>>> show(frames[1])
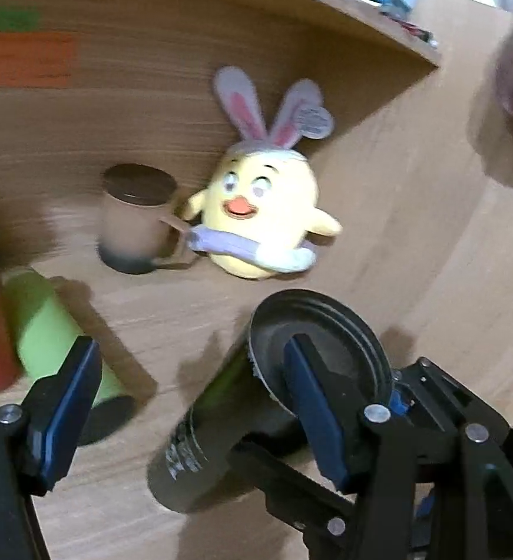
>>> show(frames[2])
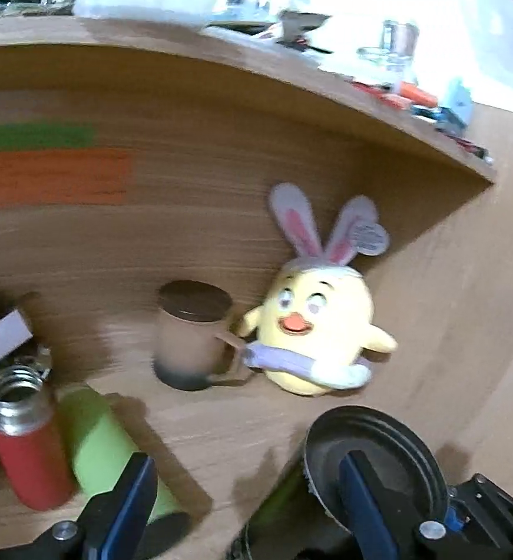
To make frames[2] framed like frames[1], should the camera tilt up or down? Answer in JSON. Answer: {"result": "down"}
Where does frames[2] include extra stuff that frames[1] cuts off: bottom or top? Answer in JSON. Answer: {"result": "top"}
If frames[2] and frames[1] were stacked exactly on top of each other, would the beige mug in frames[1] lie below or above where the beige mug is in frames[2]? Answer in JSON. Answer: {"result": "above"}
